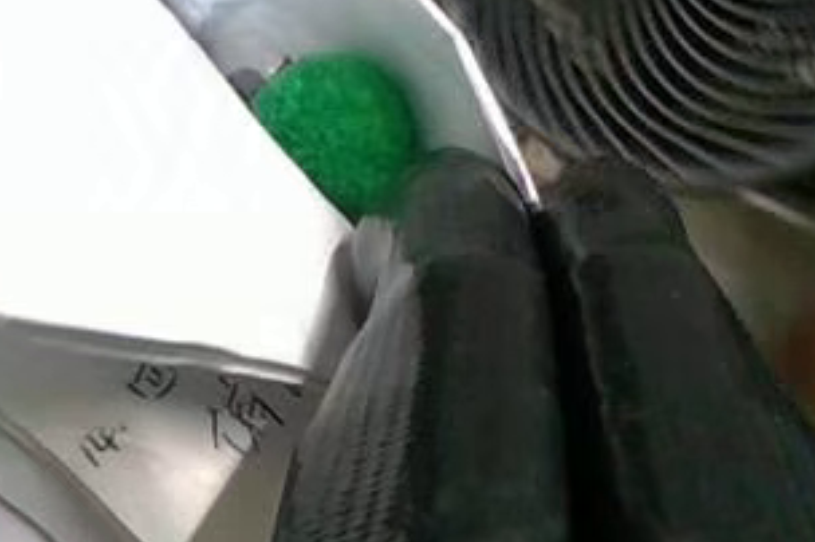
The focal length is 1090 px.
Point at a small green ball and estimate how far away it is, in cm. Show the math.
Location: (341, 127)
Opposite edges: (302, 166), (400, 79)
Apparent size = √((400 − 302)² + (166 − 79)²) = 131 px
Real size ≈ 1.4 cm
Distance from the camera = focal length × real size / apparent size = 1090 × 1.4 / 131 = 11.6 cm
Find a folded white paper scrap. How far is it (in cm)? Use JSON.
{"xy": [111, 199], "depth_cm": 9.1}
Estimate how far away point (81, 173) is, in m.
0.090
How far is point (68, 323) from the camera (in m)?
0.081
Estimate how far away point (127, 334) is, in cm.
8.4
